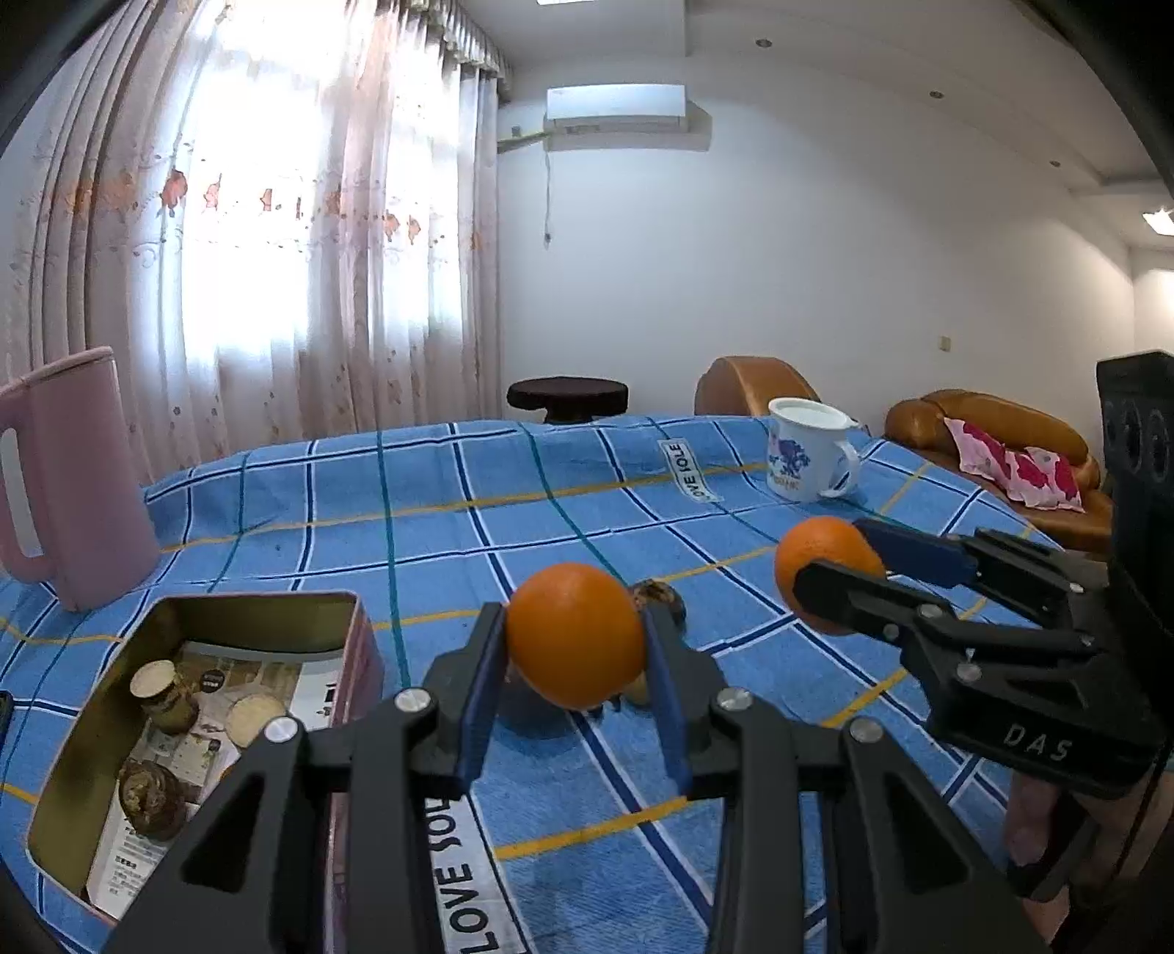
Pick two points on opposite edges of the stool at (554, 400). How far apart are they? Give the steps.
Physical span: about 58.8 cm
Edge pixels: (507, 400), (627, 400)
Span in pixels = 627 - 507 = 120 px
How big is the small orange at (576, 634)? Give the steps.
Physical span: about 3.7 cm
Edge pixels: (531, 576), (619, 690)
Span in pixels = sqrt((619 - 531)^2 + (690 - 576)^2) = 144 px
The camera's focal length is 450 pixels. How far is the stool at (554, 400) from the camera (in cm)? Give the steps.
Depth = focal length * physical span / span in pixels = 450 * 58.8 / 120 = 220.5 cm
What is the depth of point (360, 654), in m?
0.185
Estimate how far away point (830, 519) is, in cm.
14.4
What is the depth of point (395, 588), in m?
0.293
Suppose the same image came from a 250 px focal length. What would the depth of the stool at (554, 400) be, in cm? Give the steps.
Depth = focal length * physical span / span in pixels = 250 * 58.8 / 120 = 122.5 cm
